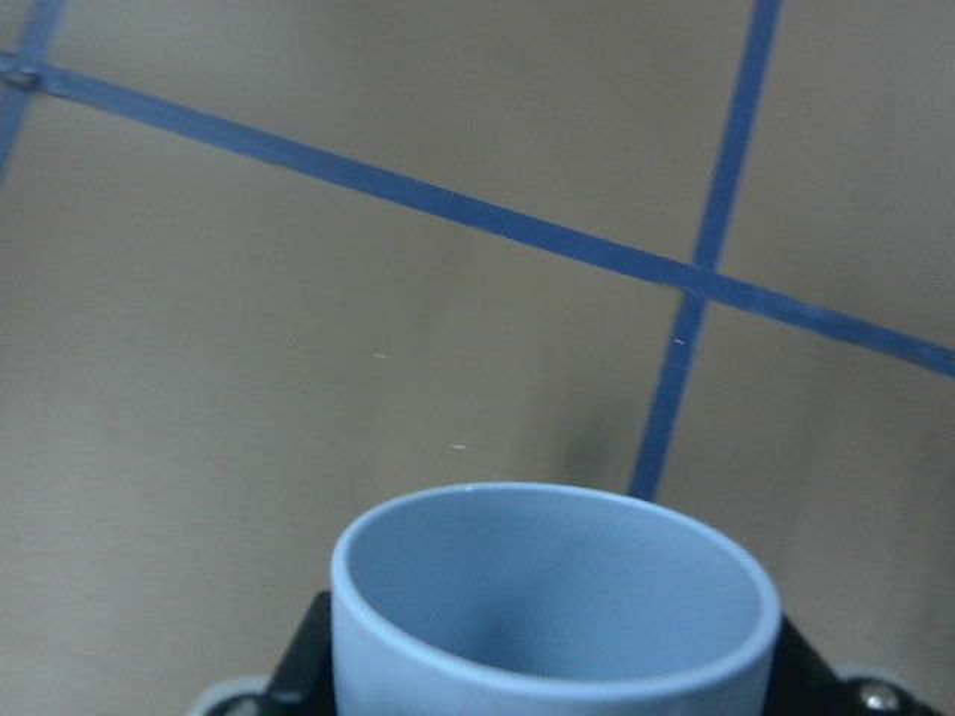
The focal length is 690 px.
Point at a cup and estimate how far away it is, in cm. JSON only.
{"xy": [488, 597], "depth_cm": 15.8}
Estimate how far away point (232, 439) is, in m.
0.232
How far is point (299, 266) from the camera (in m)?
0.237
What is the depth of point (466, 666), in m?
0.105
